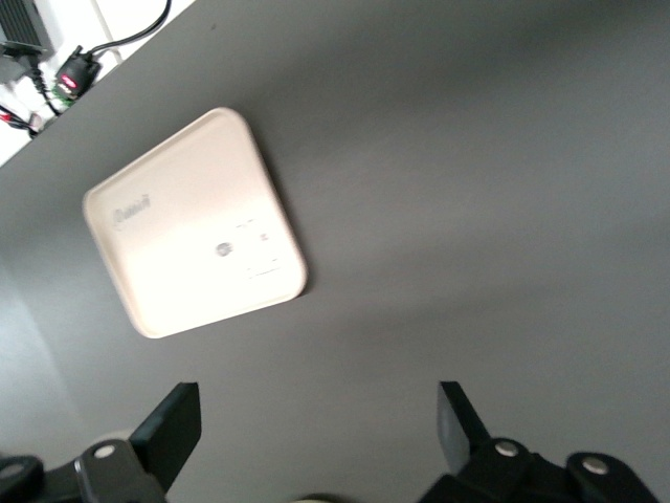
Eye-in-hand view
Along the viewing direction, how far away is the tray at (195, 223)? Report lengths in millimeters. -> 496 mm.
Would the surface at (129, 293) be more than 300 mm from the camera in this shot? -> Yes.
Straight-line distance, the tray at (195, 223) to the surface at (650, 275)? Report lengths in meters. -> 0.46 m.
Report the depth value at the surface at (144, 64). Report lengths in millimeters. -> 467 mm.
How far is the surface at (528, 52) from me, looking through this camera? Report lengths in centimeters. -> 31 cm.
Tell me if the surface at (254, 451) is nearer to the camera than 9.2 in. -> No.
